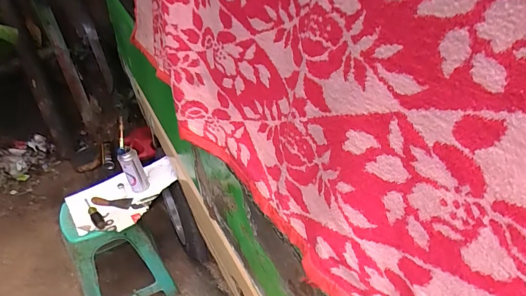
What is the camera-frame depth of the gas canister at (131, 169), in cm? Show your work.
Edges: (123, 147), (143, 191)
Real size across the view: about 17.7 cm
Size in the image = sqrt((143 - 123)^2 + (191 - 147)^2) = 48 px
Focal length: about 360 px
Distance from the camera = focal length * real size / size in the image = 360 * 17.7 / 48 = 132.8 cm
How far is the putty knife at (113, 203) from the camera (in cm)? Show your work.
Edges: (90, 201), (132, 202)
Real size across the view: about 15.0 cm
Size in the image = sqrt((132 - 90)^2 + (202 - 201)^2) = 42 px
Distance from the camera = focal length * real size / size in the image = 360 * 15.0 / 42 = 128.6 cm
